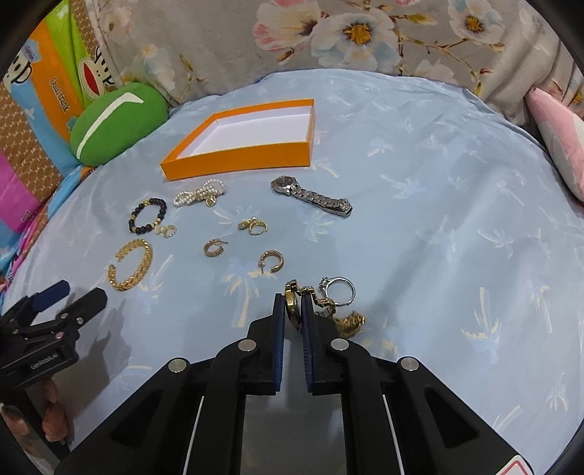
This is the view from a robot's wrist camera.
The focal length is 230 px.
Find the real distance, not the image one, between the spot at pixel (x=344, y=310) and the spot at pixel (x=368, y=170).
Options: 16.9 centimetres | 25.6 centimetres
16.9 centimetres
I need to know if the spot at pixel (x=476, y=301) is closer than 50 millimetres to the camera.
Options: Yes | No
No
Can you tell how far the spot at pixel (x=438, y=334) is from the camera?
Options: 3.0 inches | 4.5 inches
4.5 inches
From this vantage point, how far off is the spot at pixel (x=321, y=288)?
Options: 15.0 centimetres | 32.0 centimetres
15.0 centimetres
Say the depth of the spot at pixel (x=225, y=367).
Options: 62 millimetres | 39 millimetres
62 millimetres
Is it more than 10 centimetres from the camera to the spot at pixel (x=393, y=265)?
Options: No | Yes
Yes
